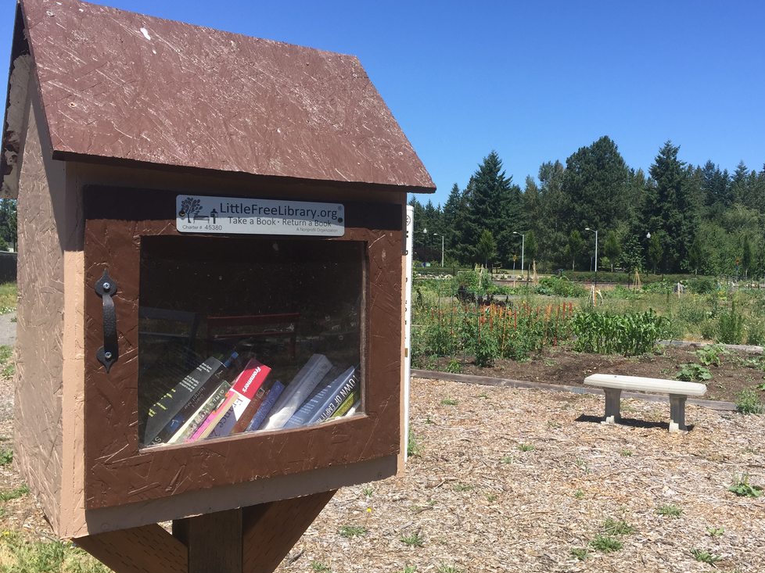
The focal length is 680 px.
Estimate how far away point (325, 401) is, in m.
1.63
